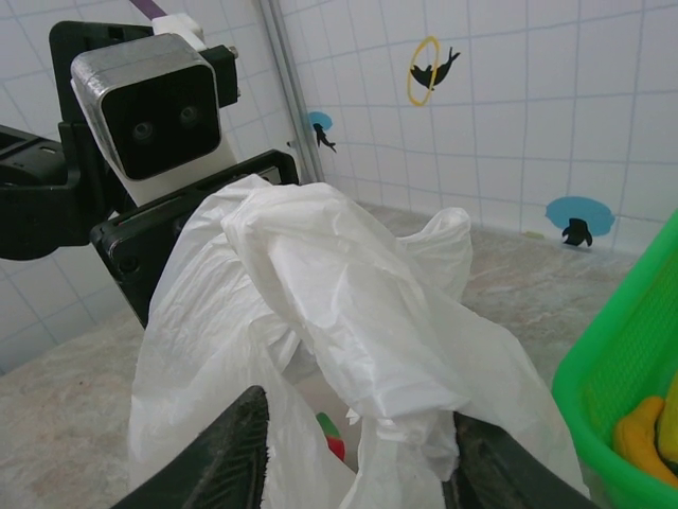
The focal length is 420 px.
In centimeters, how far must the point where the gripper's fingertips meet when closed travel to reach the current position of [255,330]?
6.7

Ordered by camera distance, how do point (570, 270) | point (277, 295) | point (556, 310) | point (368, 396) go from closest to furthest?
1. point (368, 396)
2. point (277, 295)
3. point (556, 310)
4. point (570, 270)

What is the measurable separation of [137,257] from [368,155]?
2.305 feet

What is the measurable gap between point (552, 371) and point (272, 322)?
34.8 centimetres

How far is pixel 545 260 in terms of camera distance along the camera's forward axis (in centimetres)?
55.5

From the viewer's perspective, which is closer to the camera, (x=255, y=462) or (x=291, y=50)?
(x=255, y=462)

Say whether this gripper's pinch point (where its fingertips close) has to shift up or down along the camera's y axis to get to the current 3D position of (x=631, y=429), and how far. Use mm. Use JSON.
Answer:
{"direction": "down", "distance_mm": 95}

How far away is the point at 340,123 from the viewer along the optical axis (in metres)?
0.844

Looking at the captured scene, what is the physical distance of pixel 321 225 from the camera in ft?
0.339

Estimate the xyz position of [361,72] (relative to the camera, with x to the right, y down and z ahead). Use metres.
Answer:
(0.033, -0.326, 0.738)

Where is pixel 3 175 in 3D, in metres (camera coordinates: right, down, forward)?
(-0.183, -0.043, 0.221)

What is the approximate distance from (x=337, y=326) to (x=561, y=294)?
0.482 metres

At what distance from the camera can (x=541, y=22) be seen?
0.499 metres

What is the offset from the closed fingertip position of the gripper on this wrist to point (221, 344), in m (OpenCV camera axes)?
(-0.048, -0.001, 0.062)

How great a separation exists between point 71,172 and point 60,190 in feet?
0.044

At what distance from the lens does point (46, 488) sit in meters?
0.415

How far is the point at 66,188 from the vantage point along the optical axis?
22.4 centimetres

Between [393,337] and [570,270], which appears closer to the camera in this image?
[393,337]

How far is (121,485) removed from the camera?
1.307 feet

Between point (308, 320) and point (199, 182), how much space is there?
0.425ft

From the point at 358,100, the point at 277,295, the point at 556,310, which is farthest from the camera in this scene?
the point at 358,100

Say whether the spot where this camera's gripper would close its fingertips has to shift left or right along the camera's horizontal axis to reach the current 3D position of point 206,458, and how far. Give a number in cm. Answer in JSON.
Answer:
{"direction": "left", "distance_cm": 2.3}

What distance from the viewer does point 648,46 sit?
438 mm

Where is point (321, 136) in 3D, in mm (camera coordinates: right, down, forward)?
(-47, -260, 907)

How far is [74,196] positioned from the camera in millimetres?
226

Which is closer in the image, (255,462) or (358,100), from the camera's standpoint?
(255,462)

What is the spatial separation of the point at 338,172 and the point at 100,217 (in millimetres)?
712
